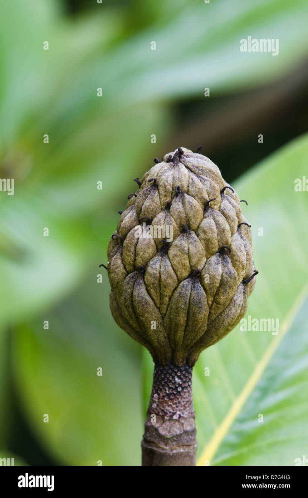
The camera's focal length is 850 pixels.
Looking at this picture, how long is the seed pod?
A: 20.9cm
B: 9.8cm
B: 9.8cm
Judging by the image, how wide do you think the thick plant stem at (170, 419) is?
1.6cm
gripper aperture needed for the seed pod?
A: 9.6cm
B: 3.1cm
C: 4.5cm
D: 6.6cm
C: 4.5cm
